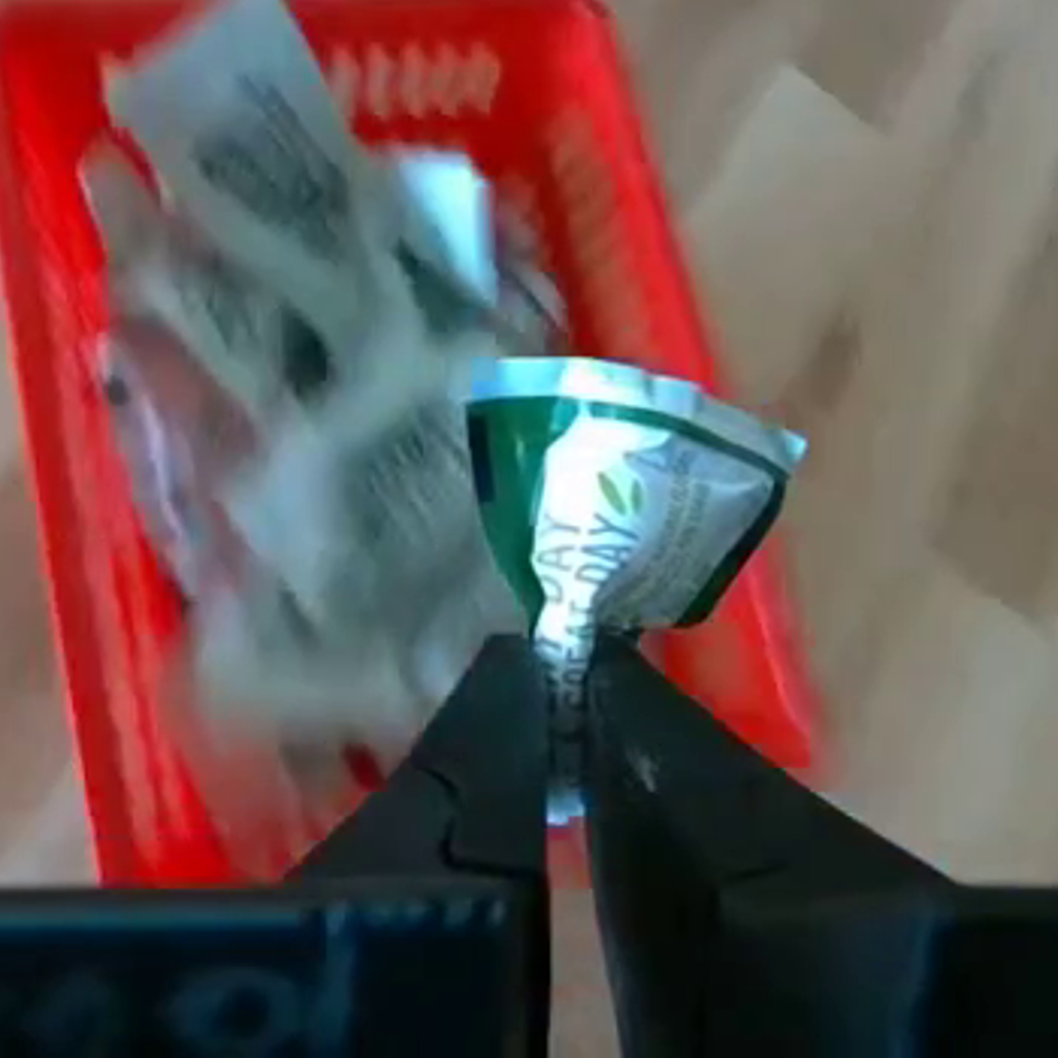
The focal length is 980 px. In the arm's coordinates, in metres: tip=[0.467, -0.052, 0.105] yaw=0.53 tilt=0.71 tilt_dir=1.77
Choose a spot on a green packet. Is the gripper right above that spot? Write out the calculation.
Green packet: pixel (630, 473)
Where the gripper would land: (401, 761)
Offset right in the picture ~ 0.004 m
Offset up in the picture ~ 0.023 m
Picture right, in the arm's axes = (cos(yaw), sin(yaw)) = (cos(0.53), sin(0.53)) = (0.863, 0.506)
Picture up, in the arm's axes = (-sin(yaw), cos(yaw)) = (-0.506, 0.863)
Move = offset right * picture right + offset up * picture up = 0.004 * (0.863, 0.506) + 0.023 * (-0.506, 0.863) = (-0.008, 0.022) m
Goal = tip + move = (0.467, -0.052) + (-0.008, 0.022) = (0.459, -0.030) m
Length of the move = sqrt((-0.008)**2 + 0.022**2) = 0.023 m
Lined up (within 0.02 m)? 0.023 >= 0.02, so no
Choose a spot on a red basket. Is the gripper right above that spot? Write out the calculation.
Red basket: pixel (476, 71)
Where the gripper would land: (401, 761)
Offset right in the picture ~ 0.002 m
Offset up in the picture ~ 0.131 m
Picture right, in the arm's axes = (cos(yaw), sin(yaw)) = (cos(0.53), sin(0.53)) = (0.863, 0.506)
Picture up, in the arm's axes = (-sin(yaw), cos(yaw)) = (-0.506, 0.863)
Move = offset right * picture right + offset up * picture up = 0.002 * (0.863, 0.506) + 0.131 * (-0.506, 0.863) = (-0.065, 0.114) m
Goal = tip + move = (0.467, -0.052) + (-0.065, 0.114) = (0.402, 0.062) m
Length of the move = sqrt((-0.065)**2 + 0.114**2) = 0.131 m
Lined up (within 0.02 m)? 0.131 >= 0.02, so no
